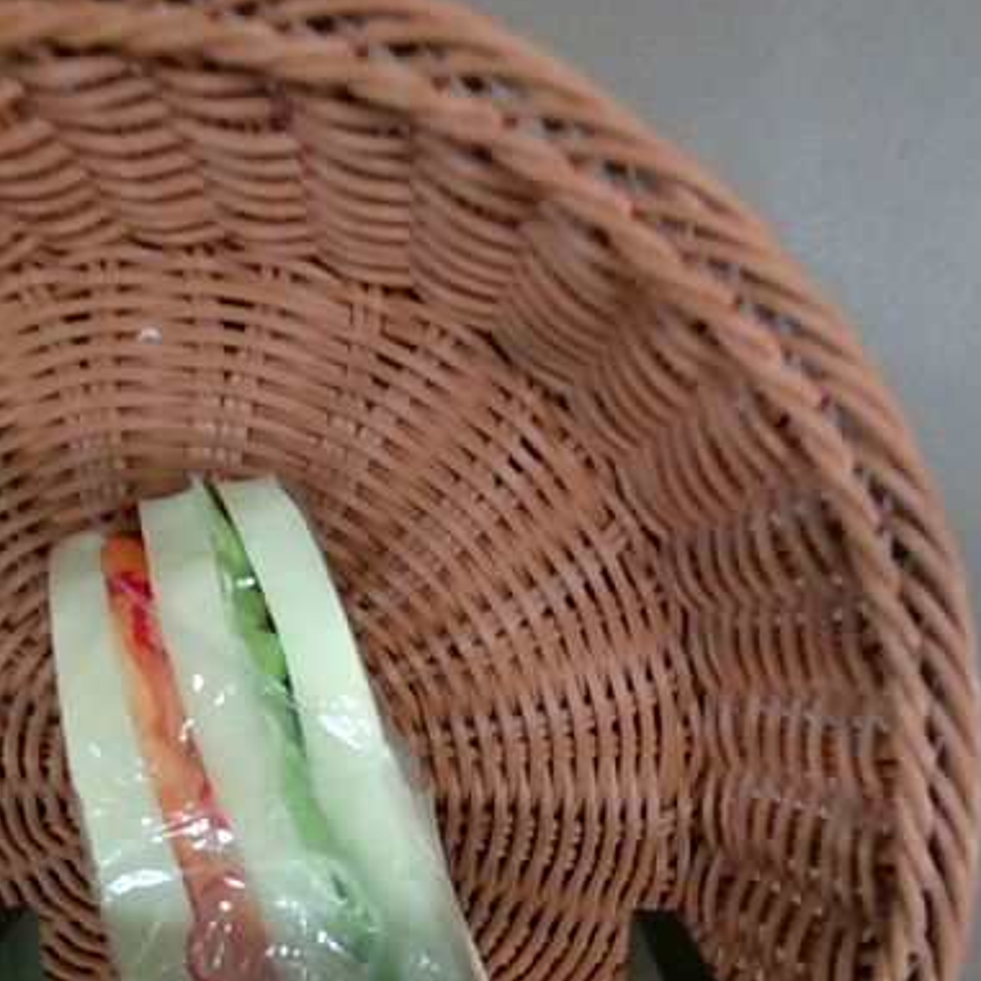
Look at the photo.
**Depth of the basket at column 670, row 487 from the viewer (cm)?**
18.5

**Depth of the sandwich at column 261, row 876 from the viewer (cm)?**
14.4

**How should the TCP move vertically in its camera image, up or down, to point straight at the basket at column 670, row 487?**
up

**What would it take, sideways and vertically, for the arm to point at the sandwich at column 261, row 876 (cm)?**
left by 1.0; up by 1.6

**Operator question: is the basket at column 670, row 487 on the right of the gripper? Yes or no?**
Yes

